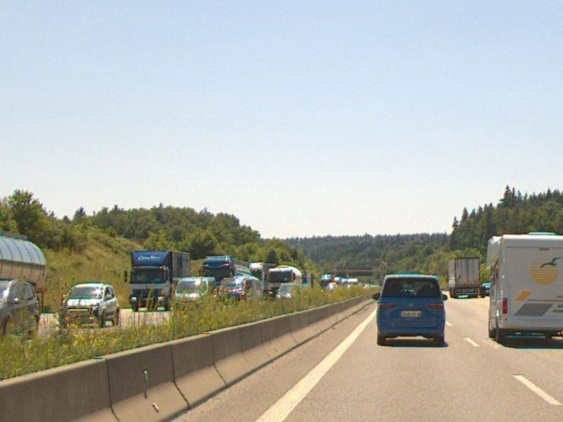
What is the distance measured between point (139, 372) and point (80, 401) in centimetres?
260

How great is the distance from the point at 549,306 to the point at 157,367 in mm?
20536

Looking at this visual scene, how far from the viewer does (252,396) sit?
18174 mm

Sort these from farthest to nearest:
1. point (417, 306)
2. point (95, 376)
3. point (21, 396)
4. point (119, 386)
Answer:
point (417, 306) > point (119, 386) > point (95, 376) > point (21, 396)

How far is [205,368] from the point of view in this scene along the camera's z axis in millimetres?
18490

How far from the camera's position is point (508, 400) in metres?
17.6

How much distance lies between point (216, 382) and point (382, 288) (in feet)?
49.5

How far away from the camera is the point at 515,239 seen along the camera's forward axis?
34.0 metres

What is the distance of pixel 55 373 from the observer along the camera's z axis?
10831mm

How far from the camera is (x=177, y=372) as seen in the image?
16308 millimetres

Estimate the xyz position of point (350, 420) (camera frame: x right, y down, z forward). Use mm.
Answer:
(800, 2317, 14939)

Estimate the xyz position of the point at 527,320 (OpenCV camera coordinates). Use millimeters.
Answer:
(6497, 2762, 33733)

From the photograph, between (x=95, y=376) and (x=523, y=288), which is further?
(x=523, y=288)

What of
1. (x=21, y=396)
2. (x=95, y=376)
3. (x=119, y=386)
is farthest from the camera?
(x=119, y=386)

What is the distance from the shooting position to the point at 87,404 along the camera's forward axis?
11.7 meters

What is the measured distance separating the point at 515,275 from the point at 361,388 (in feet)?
49.0

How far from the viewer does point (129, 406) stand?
43.8 feet

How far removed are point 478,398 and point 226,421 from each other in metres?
4.60

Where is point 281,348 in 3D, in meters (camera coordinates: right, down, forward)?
(0.00, 2.94, 29.17)

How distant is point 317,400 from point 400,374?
5607 millimetres

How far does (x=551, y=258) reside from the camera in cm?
3392

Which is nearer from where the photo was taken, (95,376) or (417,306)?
(95,376)
